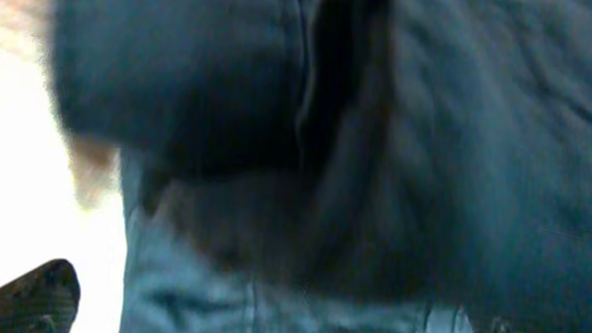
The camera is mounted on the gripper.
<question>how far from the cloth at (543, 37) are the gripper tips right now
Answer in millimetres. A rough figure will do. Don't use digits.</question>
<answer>One hundred five millimetres</answer>
